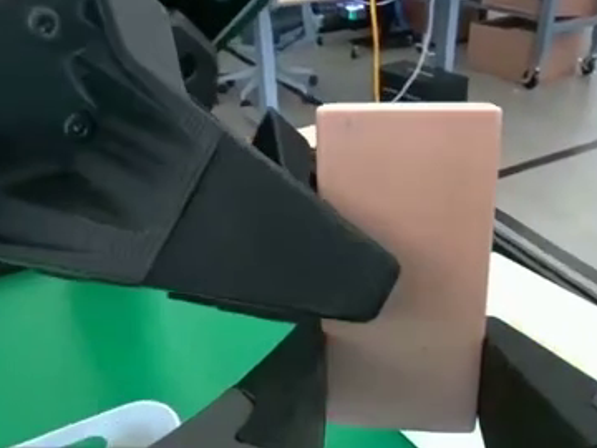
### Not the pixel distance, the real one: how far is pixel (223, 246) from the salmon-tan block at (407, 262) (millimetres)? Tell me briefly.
Best guess: 30 mm.

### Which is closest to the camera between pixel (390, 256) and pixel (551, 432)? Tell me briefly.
It's pixel (551, 432).

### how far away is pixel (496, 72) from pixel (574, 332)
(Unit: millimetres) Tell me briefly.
About 3421 mm apart.

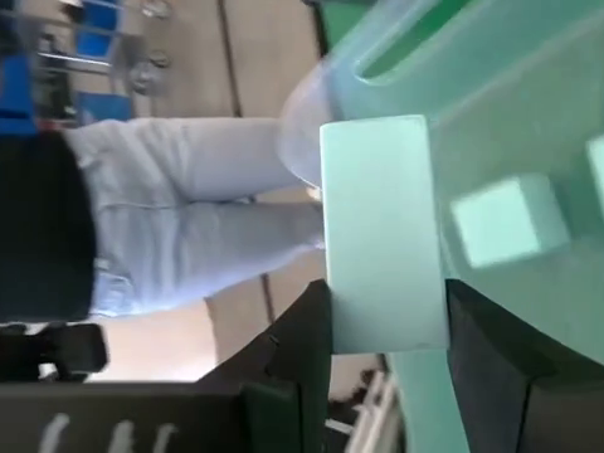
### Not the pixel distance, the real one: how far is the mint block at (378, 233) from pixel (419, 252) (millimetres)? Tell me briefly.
Best guess: 11 mm.

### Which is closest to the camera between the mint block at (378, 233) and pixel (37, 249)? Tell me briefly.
It's the mint block at (378, 233).

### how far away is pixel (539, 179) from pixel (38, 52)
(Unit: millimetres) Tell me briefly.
About 3339 mm apart.

